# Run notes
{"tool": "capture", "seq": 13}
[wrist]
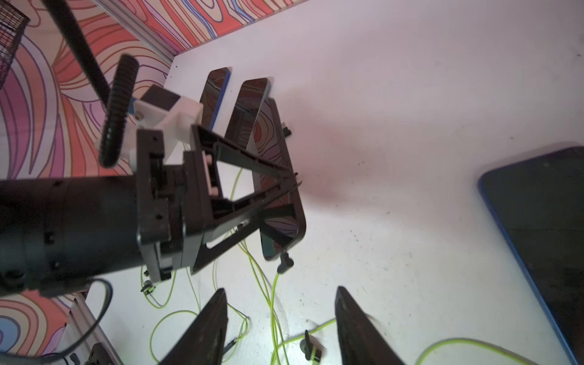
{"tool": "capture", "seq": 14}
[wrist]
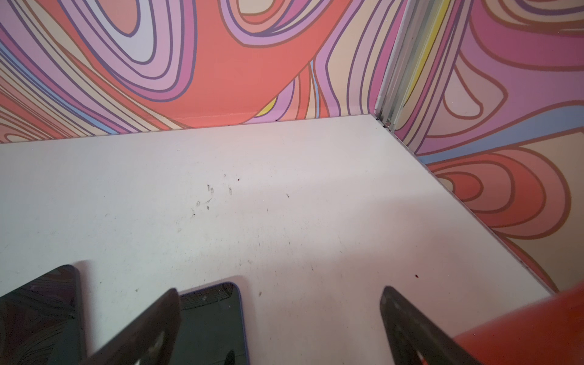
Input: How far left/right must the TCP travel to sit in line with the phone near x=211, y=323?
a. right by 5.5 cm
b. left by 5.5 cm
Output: b.
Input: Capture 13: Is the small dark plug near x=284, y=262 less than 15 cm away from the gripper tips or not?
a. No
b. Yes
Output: b.
